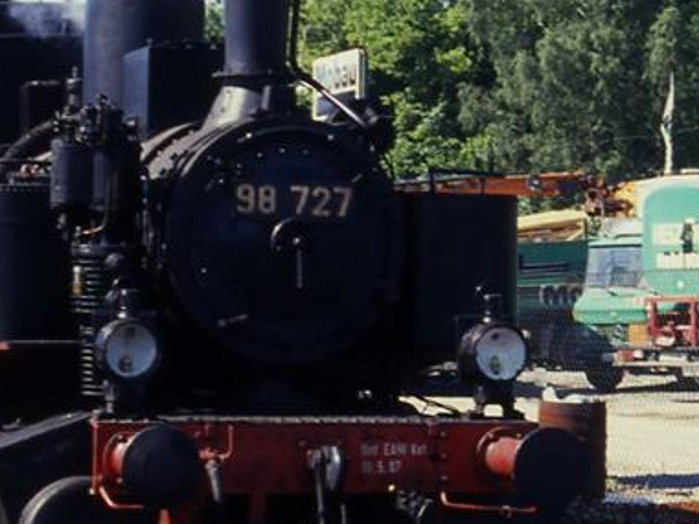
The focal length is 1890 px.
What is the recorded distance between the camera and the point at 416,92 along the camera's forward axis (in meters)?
63.9

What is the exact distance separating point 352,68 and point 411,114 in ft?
167

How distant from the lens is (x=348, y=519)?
8.25 m

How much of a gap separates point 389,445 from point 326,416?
442 millimetres

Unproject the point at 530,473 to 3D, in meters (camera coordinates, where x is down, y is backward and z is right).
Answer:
(0.90, -8.13, 0.77)

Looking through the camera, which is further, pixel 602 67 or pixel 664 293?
pixel 602 67

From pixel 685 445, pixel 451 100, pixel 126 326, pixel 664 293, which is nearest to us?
pixel 126 326

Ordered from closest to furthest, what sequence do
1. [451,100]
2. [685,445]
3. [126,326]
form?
1. [126,326]
2. [685,445]
3. [451,100]

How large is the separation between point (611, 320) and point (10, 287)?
706 inches

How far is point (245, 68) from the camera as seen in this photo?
349 inches

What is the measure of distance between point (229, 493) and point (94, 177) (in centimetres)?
152

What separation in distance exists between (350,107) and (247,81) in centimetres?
67

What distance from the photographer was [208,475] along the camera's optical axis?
7833 mm

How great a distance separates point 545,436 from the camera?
8.18m

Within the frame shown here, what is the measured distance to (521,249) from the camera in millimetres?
31504

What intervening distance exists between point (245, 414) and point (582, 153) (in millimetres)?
45765

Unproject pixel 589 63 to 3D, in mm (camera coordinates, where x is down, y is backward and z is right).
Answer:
(-5595, -53499, 6740)

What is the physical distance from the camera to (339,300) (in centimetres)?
879

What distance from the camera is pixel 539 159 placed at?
5389 cm

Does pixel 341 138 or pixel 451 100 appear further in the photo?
pixel 451 100

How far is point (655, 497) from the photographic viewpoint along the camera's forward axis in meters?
14.0

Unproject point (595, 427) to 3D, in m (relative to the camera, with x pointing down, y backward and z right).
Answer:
(1.15, -13.30, 1.71)

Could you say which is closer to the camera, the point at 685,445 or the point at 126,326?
the point at 126,326
